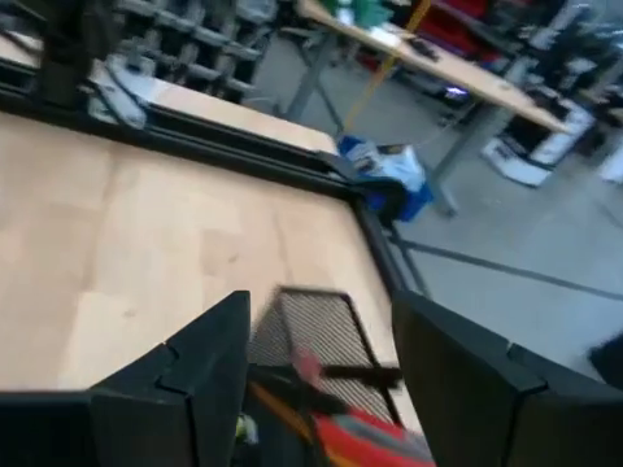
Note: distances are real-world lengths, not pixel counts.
[INFO] est. distance the point at (582, 206) to the point at (82, 174): 496 cm
[INFO] estimated 3D distance, the point at (309, 77) to the point at (308, 33): 186 cm
[INFO] depth of the point at (308, 33): 401 cm
[INFO] range to the point at (379, 383): 23 cm
[INFO] spatial distance the point at (248, 69) to the point at (136, 212): 181 cm
[INFO] proximity winner the point at (82, 174) vs the point at (582, 206): the point at (82, 174)
